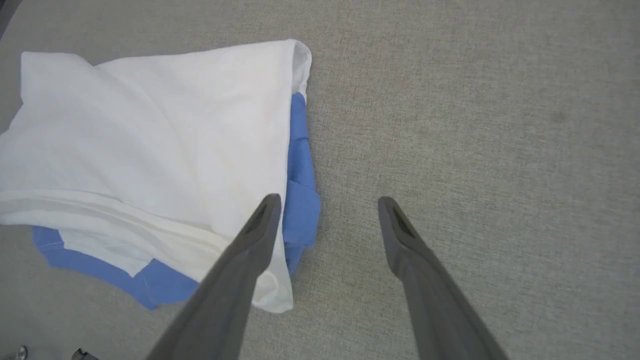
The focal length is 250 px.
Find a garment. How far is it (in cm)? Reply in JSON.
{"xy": [150, 145], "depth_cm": 18.0}
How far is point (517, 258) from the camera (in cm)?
13.1
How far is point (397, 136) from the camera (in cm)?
16.0
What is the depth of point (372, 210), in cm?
15.4
